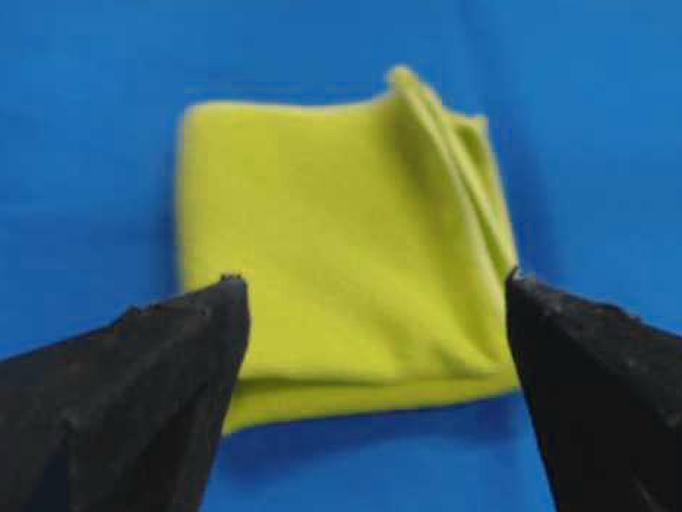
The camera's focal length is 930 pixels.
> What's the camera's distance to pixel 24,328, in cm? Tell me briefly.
Pixel 24,328 has a depth from the camera of 39.5 cm.
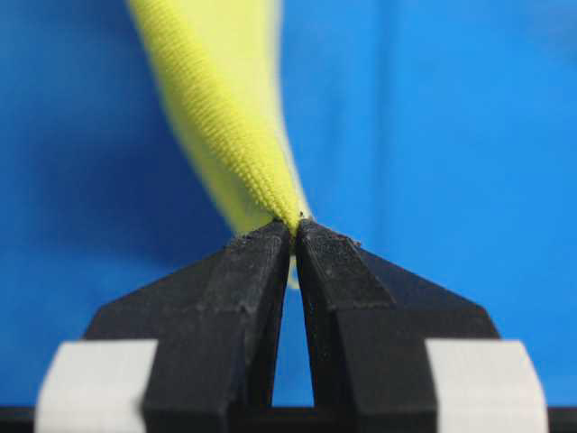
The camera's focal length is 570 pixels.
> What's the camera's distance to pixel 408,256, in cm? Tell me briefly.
Pixel 408,256 has a depth from the camera of 32.8 cm.
